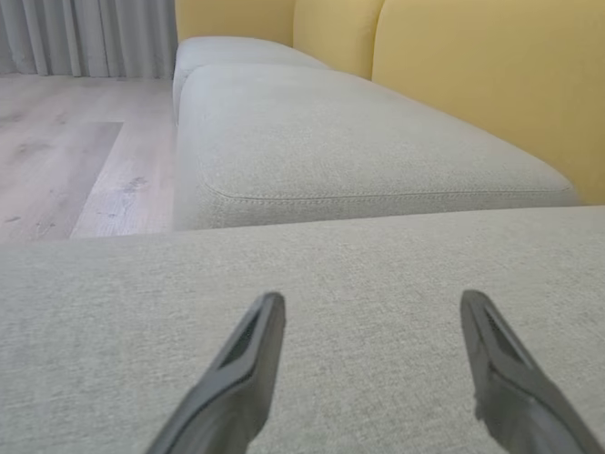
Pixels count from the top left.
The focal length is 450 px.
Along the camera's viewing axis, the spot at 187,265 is 26 cm out.
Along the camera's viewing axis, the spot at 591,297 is 23 cm out.
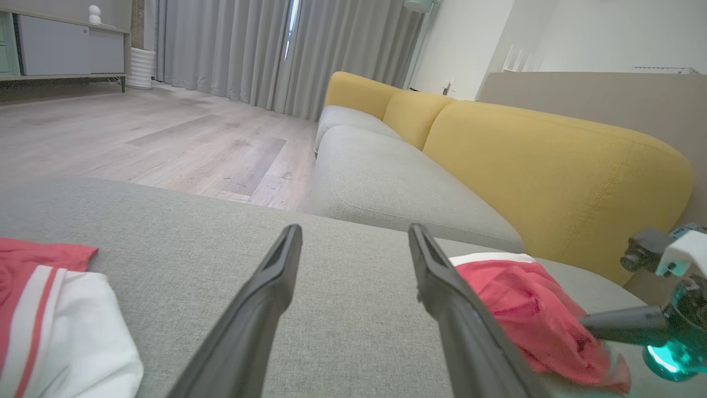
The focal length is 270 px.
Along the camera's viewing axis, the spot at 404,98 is 220 cm out.
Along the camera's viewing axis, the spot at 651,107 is 78 cm out.
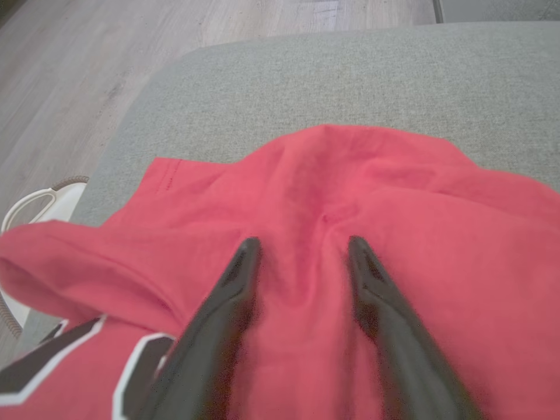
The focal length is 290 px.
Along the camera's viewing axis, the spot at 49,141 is 88 cm out.
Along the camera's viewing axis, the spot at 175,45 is 99 cm out.
